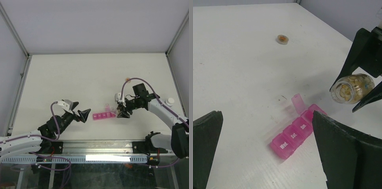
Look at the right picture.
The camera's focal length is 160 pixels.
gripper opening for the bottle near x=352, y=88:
4.8 cm
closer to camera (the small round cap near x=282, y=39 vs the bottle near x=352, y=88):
the bottle
